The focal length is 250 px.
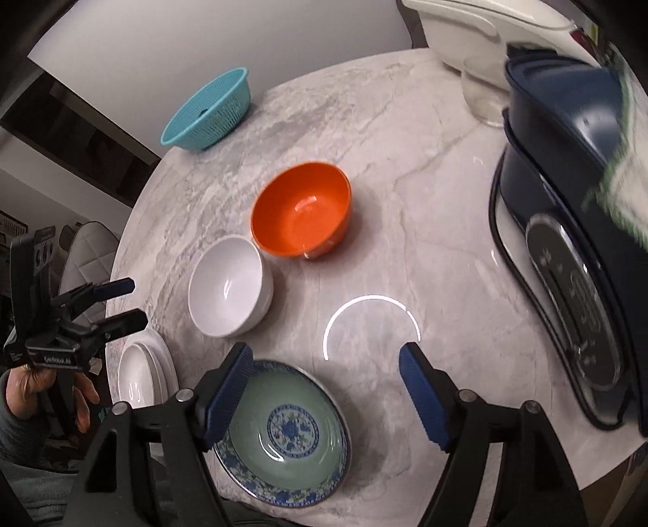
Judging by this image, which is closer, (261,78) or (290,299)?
(290,299)

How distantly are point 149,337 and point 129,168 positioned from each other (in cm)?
355.3

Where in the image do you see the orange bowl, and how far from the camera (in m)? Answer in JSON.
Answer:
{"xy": [302, 211], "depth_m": 0.269}

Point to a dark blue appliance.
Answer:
[575,260]

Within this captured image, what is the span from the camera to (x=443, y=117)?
0.25 meters

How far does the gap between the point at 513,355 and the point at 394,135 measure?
281mm

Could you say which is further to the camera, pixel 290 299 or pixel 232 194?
pixel 232 194

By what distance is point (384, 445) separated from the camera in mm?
178

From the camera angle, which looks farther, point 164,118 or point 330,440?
point 164,118

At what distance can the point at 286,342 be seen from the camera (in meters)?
0.24

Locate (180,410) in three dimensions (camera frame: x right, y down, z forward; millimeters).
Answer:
(-48, 43, 64)

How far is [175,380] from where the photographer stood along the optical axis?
263 mm

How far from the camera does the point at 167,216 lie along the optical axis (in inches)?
16.26

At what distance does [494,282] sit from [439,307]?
0.188 feet

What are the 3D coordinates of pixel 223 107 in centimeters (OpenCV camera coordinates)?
(-18.7, -31.7, 34.6)

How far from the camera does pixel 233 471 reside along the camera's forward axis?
171 millimetres

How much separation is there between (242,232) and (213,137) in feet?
0.87

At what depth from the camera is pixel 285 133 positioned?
13.64 inches

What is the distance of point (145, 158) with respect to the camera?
2.16m
